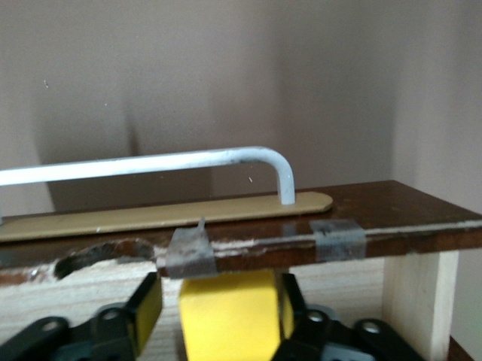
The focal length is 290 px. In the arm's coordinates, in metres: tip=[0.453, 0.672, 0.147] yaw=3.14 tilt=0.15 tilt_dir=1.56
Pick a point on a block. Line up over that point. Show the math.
Block: pixel (227, 311)
Spot straight below the gripper: (223, 287)
Gap right in the image ≈ 0.003 m
Gap up in the image ≈ -0.002 m
Image right, in the arm's axes = (cos(yaw), sin(yaw)) = (cos(3.14), sin(3.14)) = (-1.000, 0.002)
Image up, in the arm's axes = (-sin(yaw), cos(yaw)) = (-0.002, -1.000)
Move = gap right * image right + gap up * image up = 0.003 * (-1.000, 0.002) + (-0.002) * (-0.002, -1.000) = (-0.003, 0.002) m
New position = tip + move = (0.453, 0.672) + (-0.003, 0.002) = (0.450, 0.674) m
Length of the move = sqrt((-0.003)^2 + 0.002^2) = 0.004 m
Lined up already (within 0.02 m)? 0.004 < 0.02, so yes
